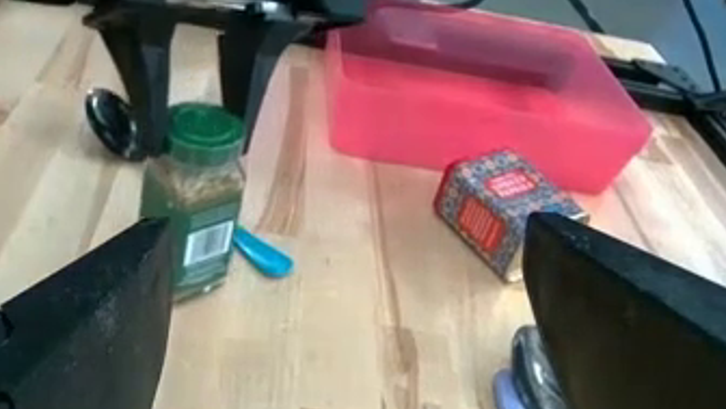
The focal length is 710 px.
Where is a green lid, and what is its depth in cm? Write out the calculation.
Pixel: (204, 126)
Edges: (169, 134), (243, 134)
Size in pixels = 243 - 169 = 74 px
Real size ≈ 3.7 cm
Distance = focal length * real size / size in pixels = 710 * 3.7 / 74 = 35.5 cm
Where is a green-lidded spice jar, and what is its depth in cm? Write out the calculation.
Pixel: (195, 178)
Edges: (143, 192), (238, 211)
Size in pixels = sqrt((238 - 143)^2 + (211 - 192)^2) = 97 px
Real size ≈ 4.9 cm
Distance = focal length * real size / size in pixels = 710 * 4.9 / 97 = 35.9 cm
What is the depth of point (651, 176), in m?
0.620
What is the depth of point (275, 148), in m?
0.543
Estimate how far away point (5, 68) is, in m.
0.559
